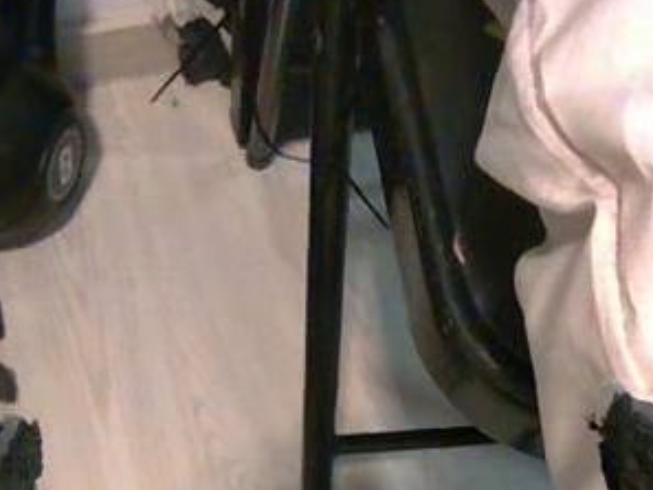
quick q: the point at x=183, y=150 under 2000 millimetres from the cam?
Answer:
yes
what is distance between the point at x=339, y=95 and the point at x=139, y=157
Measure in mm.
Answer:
463
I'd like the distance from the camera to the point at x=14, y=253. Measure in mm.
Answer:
856
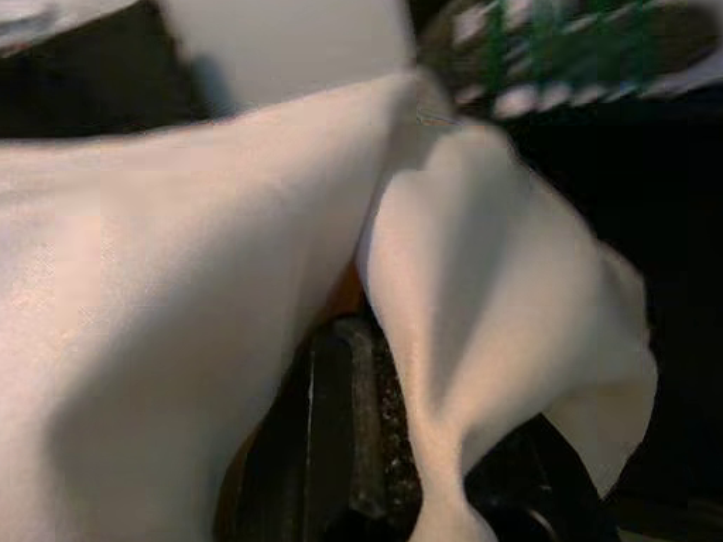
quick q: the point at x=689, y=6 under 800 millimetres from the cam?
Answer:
yes
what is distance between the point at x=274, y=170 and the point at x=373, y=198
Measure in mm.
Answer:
16
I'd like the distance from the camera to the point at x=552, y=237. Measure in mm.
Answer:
95
